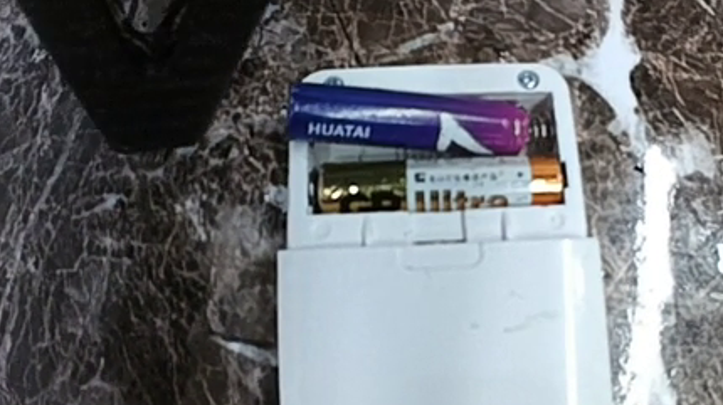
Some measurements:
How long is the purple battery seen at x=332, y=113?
0.042 m
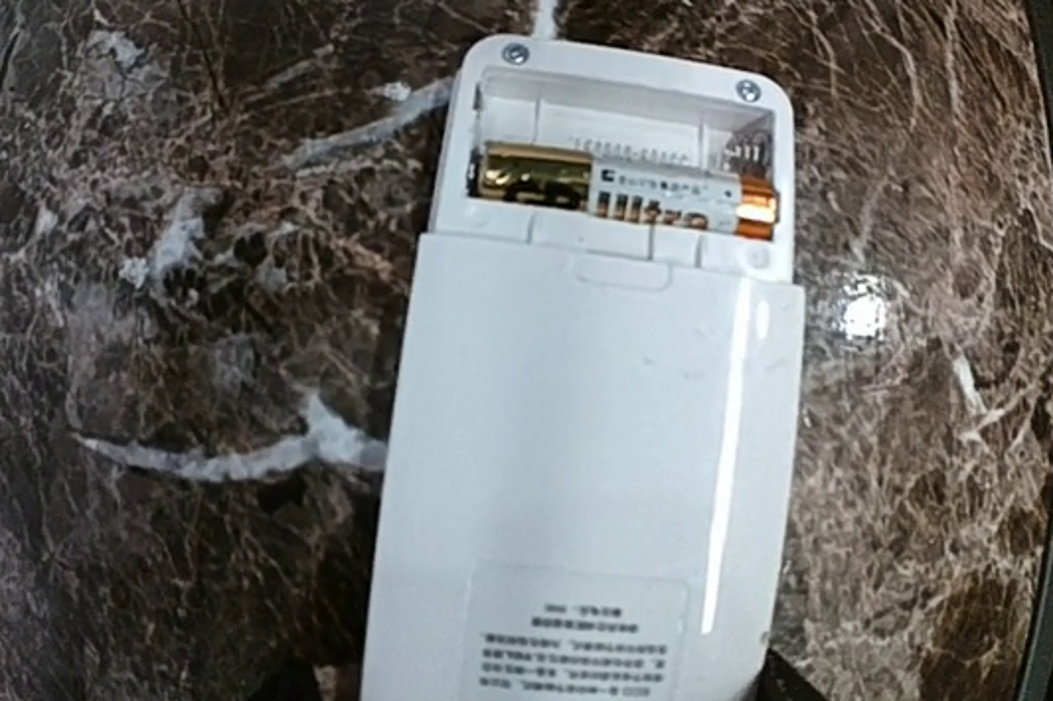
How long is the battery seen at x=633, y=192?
0.044 m
